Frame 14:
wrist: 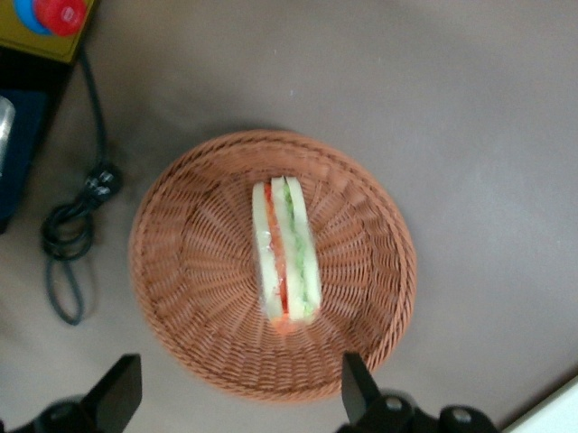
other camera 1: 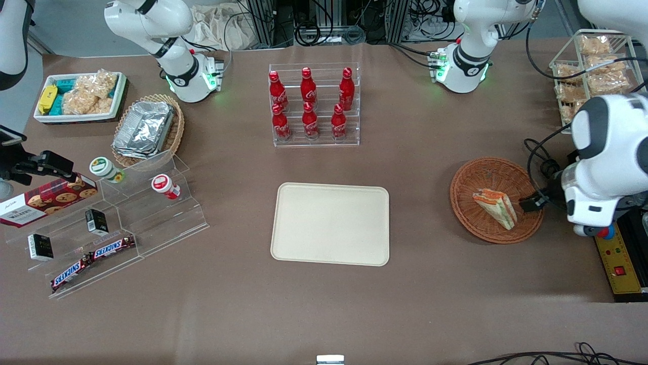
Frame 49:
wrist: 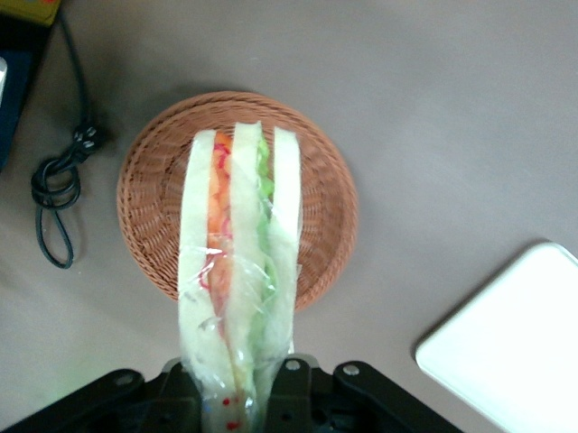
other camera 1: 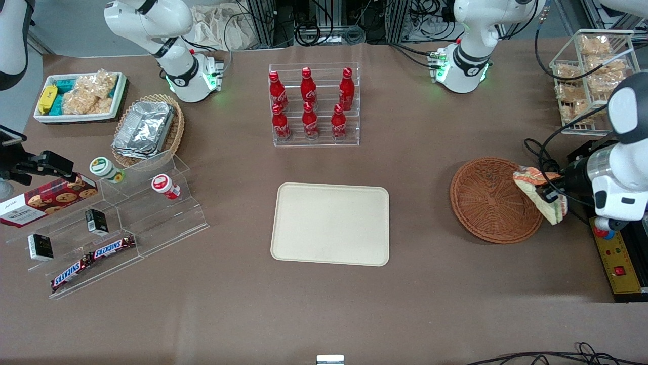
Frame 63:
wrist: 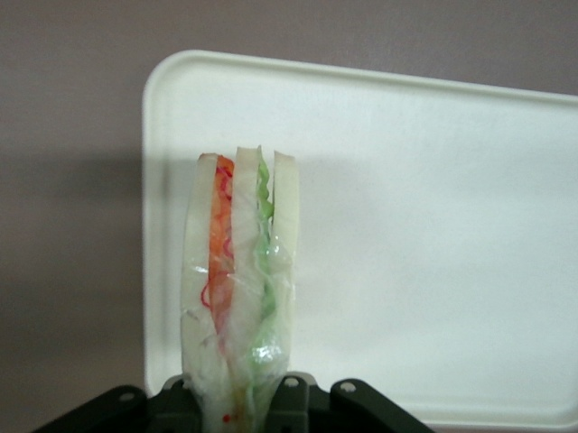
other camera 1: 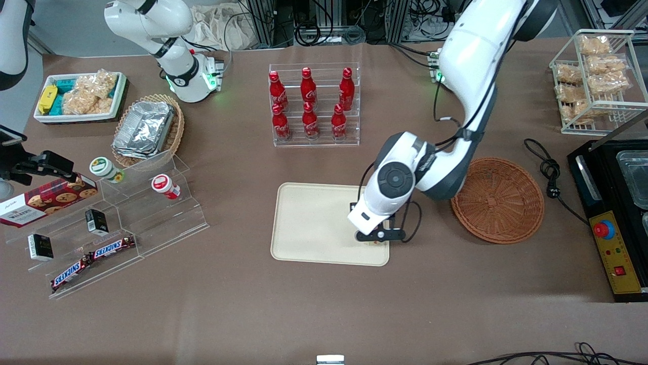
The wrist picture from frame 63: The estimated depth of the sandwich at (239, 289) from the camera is 11.6 centimeters.
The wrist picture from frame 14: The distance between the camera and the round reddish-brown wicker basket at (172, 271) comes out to 39.2 centimeters.
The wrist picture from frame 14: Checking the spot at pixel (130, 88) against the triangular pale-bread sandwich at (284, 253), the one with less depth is the triangular pale-bread sandwich at (284, 253).
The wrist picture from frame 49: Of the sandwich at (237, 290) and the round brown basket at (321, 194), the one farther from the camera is the round brown basket.
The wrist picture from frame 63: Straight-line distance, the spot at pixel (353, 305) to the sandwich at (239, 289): 17.5 centimeters.
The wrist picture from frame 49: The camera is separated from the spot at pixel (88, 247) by 50.4 centimeters.
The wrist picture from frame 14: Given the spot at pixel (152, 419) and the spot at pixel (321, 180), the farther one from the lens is the spot at pixel (152, 419).
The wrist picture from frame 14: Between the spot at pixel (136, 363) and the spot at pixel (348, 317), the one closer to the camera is the spot at pixel (136, 363).
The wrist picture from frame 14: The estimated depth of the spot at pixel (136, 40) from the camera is 36.7 centimeters.
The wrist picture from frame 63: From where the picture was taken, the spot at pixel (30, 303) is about 26.0 centimeters away.
